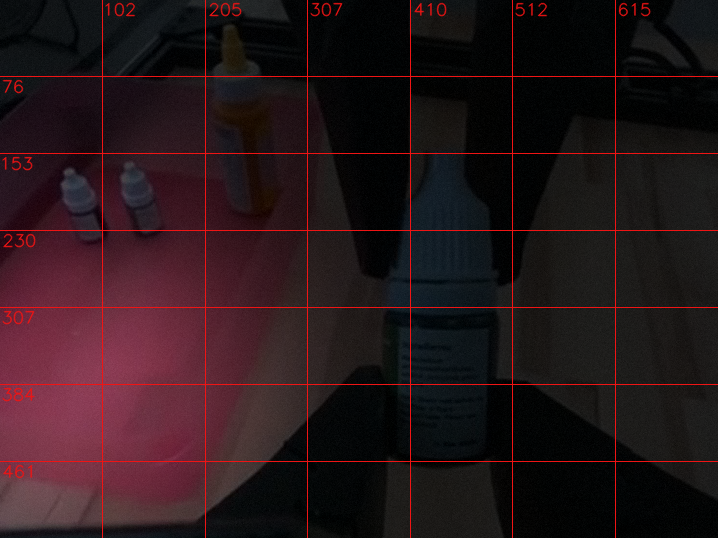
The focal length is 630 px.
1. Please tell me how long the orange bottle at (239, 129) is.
119 mm
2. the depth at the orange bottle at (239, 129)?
374 mm
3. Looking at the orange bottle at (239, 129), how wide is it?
33 mm
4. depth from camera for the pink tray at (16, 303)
360 mm
